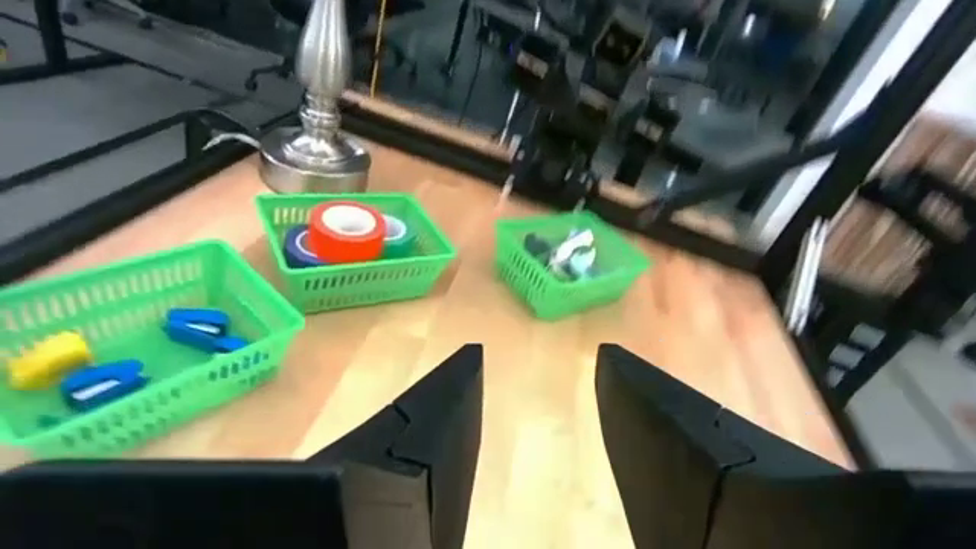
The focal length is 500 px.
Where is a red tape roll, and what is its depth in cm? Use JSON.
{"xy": [346, 226], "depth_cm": 40.5}
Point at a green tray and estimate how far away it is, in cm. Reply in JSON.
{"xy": [107, 302], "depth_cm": 32.6}
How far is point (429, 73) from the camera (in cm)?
323.3
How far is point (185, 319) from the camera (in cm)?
35.4
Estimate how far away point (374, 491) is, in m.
0.04
